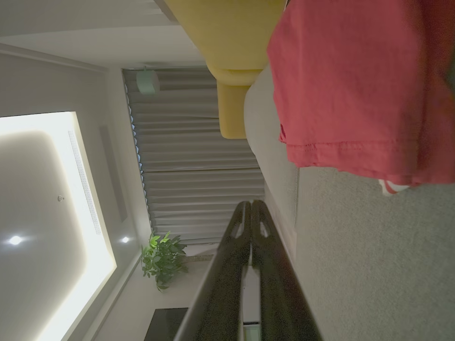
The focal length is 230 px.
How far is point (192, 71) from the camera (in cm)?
338.5
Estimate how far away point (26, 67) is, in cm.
205.1
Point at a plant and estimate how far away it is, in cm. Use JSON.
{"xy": [163, 254], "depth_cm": 348.0}
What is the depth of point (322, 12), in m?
0.148
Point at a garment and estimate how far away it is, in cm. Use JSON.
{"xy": [361, 52], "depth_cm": 13.0}
